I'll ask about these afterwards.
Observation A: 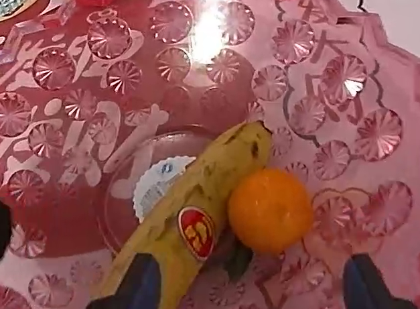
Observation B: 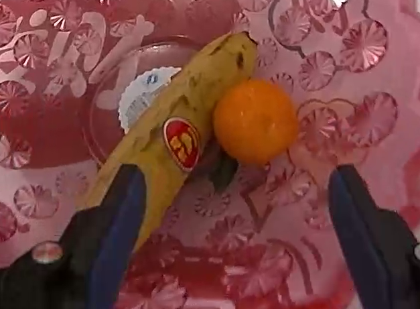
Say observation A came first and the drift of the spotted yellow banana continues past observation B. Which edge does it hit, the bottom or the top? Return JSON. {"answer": "the top"}
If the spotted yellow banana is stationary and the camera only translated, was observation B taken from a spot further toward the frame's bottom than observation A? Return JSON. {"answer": "yes"}
